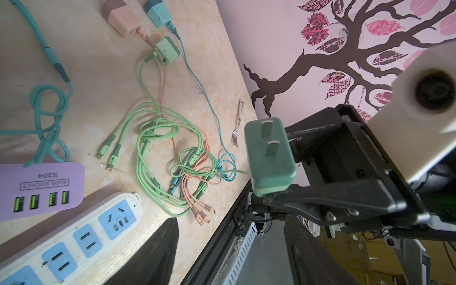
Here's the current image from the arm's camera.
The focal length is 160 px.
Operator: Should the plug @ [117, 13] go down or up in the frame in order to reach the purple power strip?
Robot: Down.
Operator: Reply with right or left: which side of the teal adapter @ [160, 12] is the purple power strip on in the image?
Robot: Left.
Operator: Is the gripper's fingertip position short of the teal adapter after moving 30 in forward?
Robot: No.
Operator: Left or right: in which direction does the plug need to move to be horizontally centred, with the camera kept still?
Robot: Right.
